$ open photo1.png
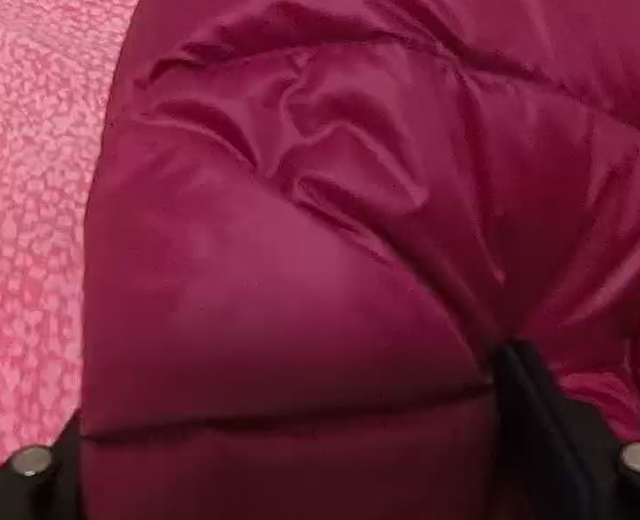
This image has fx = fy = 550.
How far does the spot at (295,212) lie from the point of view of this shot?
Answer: about 8.5 cm
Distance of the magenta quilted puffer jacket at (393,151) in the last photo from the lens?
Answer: about 8.9 cm
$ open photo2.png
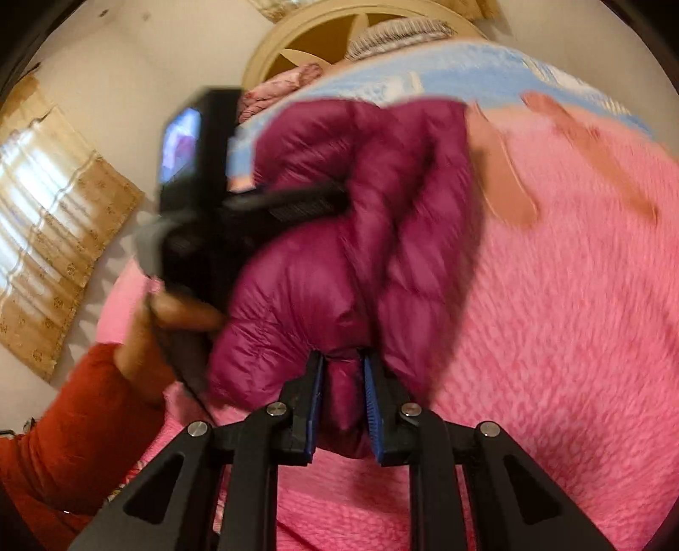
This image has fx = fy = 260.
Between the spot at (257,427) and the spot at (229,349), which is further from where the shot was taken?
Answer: the spot at (229,349)
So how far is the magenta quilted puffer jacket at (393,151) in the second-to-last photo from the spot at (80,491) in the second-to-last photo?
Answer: about 7.7 cm
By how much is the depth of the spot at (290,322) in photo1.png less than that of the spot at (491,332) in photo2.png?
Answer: 3.1 cm
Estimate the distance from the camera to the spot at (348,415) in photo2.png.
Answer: about 9.2 cm
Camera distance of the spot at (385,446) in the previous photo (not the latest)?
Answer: about 8.2 cm
